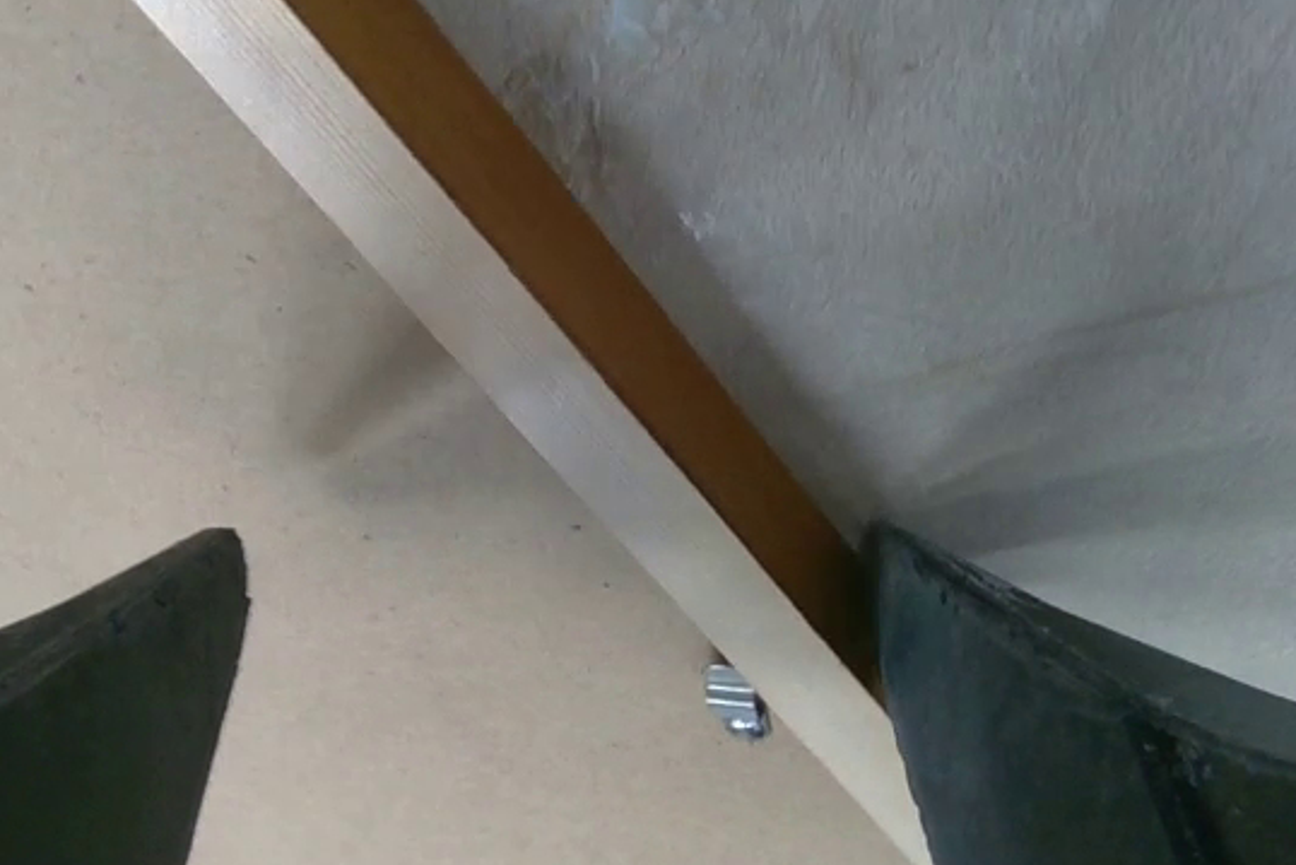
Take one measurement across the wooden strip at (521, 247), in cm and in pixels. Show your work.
Real span ~ 2.3 cm
Edges: (431, 329), (571, 203)
Span in pixels = sqrt((571 - 431)**2 + (329 - 203)**2) = 188 px
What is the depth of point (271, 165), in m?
0.138
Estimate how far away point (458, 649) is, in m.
0.189
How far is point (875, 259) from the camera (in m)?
0.122
